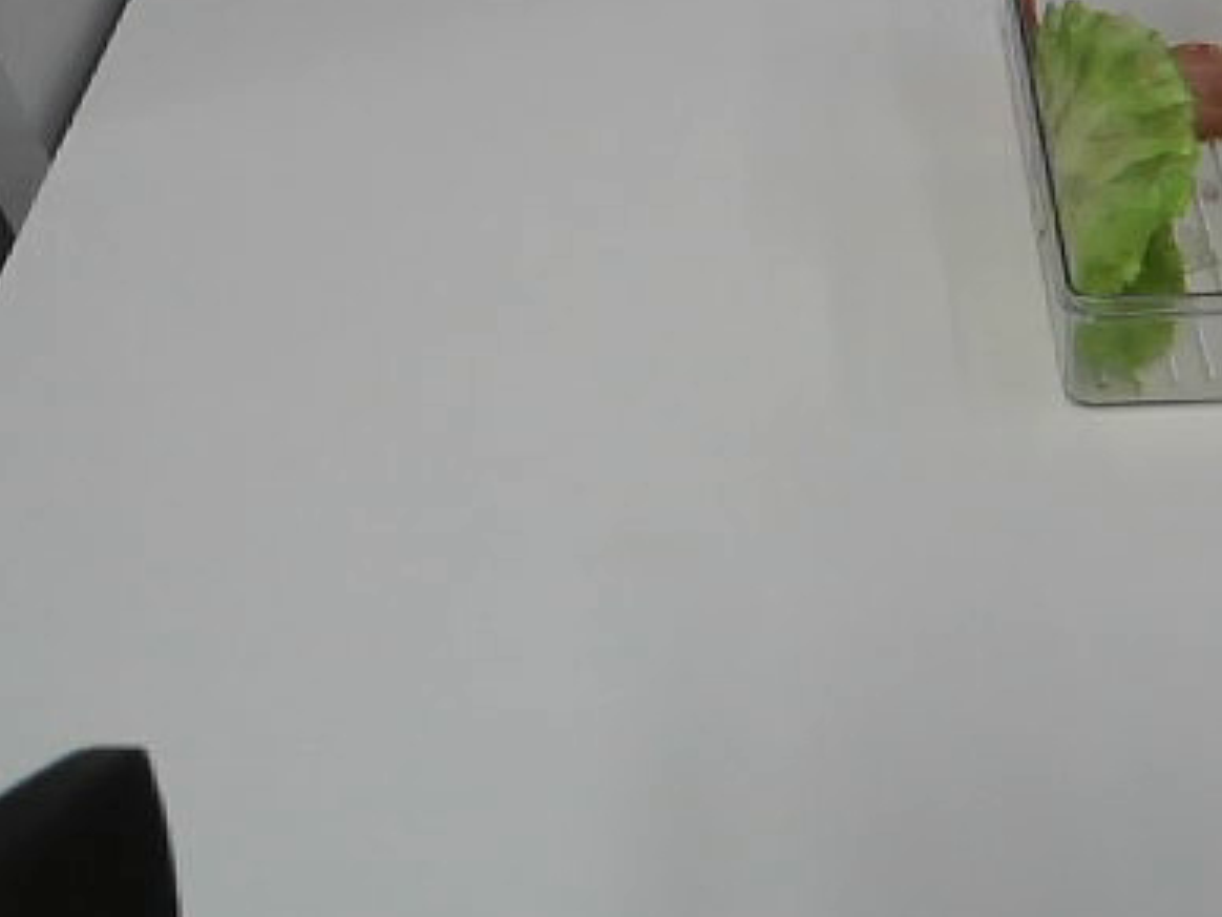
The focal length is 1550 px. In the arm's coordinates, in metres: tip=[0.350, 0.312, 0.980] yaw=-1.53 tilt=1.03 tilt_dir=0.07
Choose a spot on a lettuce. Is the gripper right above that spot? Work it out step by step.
Lettuce: pixel (1116, 143)
Where the gripper would land: below the image
Offset right in the image: about 0.090 m
Offset up in the image: about 0.298 m
Image right, in the arm's axes = (cos(yaw), sin(yaw)) = (cos(-1.53), sin(-1.53)) = (0.041, -0.999)
Image up, in the arm's axes = (-sin(yaw), cos(yaw)) = (0.999, 0.041)
Move = offset right * image right + offset up * image up = 0.090 * (0.041, -0.999) + 0.298 * (0.999, 0.041) = (0.301, -0.078) m
Goal = tip + move = (0.350, 0.312) + (0.301, -0.078) = (0.651, 0.234) m
Length of the move = sqrt(0.301^2 + (-0.078)^2) = 0.311 m
Lined up (within 0.02 m)? 0.311 >= 0.02, so no
